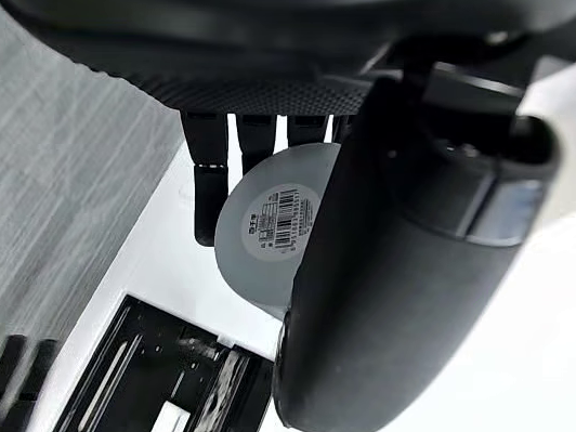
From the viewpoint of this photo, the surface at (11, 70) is 690 millimetres away.
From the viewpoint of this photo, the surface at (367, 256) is 49 millimetres away.
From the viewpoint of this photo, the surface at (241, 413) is 974 millimetres away.
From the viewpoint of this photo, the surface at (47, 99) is 781 millimetres away.
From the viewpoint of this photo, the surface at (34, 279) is 915 millimetres away.
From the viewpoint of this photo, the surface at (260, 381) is 1001 millimetres away.
